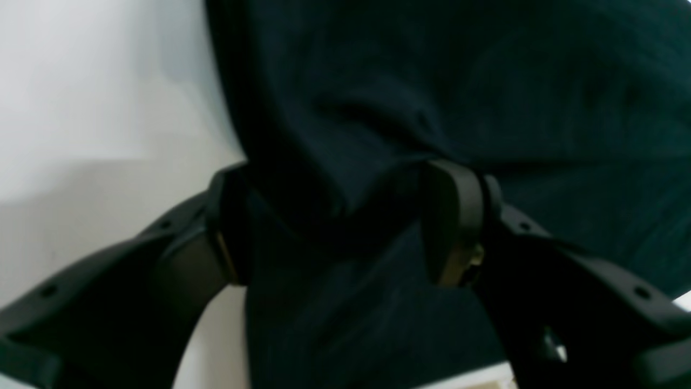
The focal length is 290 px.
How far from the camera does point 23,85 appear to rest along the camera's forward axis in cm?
10.3

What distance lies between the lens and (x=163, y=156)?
117mm

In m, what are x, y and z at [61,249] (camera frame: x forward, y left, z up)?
(0.118, 0.118, -0.021)

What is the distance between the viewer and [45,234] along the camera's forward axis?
0.115m

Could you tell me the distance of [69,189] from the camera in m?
0.113

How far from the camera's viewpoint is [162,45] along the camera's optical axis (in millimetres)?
108

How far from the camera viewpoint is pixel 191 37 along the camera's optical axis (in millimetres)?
109

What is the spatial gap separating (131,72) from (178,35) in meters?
0.022

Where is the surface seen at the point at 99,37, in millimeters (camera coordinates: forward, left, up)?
(104, 91, 58)

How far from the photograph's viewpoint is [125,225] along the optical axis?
4.75 inches

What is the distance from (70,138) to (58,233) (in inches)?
1.56

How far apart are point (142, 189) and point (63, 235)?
37 millimetres

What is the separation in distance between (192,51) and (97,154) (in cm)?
5.5

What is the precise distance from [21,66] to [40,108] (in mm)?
15

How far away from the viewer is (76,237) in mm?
118

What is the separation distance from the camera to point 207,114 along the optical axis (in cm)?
11.6

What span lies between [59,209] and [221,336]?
0.085 meters

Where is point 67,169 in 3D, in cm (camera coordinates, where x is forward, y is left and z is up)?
(11.2, 11.0, 1.1)
